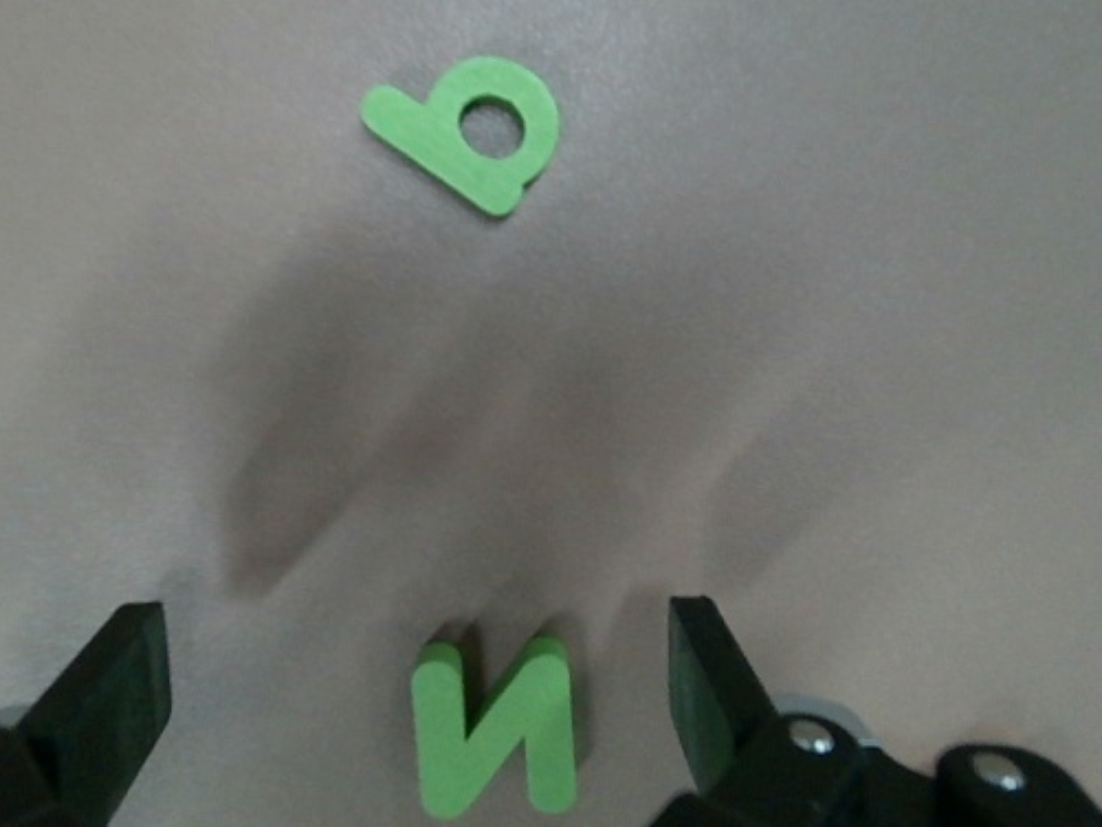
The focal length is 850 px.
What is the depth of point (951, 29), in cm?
15.4
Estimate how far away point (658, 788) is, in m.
0.169
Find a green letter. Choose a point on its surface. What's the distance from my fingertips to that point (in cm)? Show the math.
Where the fingertips would meet: pixel (419, 612), depth ≈ 16.4 cm
Green letter: pixel (526, 711), depth ≈ 16.4 cm
Ahead = object depth - fingertip depth = 16.4 - 16.4 = 0.0 cm
Right of the fingertips ≈ 2.1 cm
Down from the fingertips ≈ 1.9 cm
Distance = √(ahead² + right² + down²) = √(0.0² + 2.1² + 1.9²) = 2.8 cm
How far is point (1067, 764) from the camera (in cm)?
16.9
